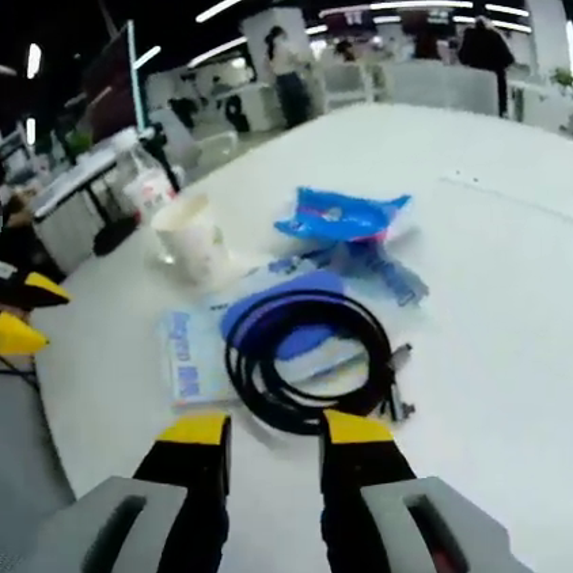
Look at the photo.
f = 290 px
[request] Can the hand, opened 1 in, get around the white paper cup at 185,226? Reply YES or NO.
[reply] NO
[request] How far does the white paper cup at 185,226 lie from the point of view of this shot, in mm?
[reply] 253 mm, roughly.
